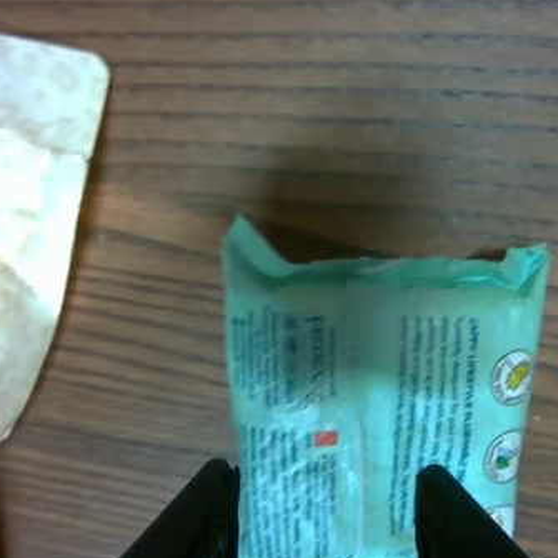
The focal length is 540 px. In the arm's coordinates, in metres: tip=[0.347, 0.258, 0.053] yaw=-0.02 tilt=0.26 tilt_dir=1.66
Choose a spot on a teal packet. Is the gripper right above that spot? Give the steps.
Teal packet: pixel (385, 345)
Spot straight below the gripper: (345, 422)
Offset right in the picture ≈ 0.009 m
Offset up in the picture ≈ 0.019 m
Picture right, in the arm's axes = (cos(yaw), sin(yaw)) = (cos(-0.02), sin(-0.02)) = (1.000, -0.020)
Picture up, in the arm's axes = (-sin(yaw), cos(yaw)) = (0.020, 1.000)
Move = offset right × picture right + offset up × picture up = 0.009 × (1.000, -0.020) + 0.019 × (0.020, 1.000) = (0.009, 0.019) m
Target = tip + move = (0.347, 0.258) + (0.009, 0.019) = (0.356, 0.277) m
Distance to move = √(0.009² + 0.019²) = 0.021 m
Lined up (within 0.02 m)? 0.021 ≥ 0.02, so no
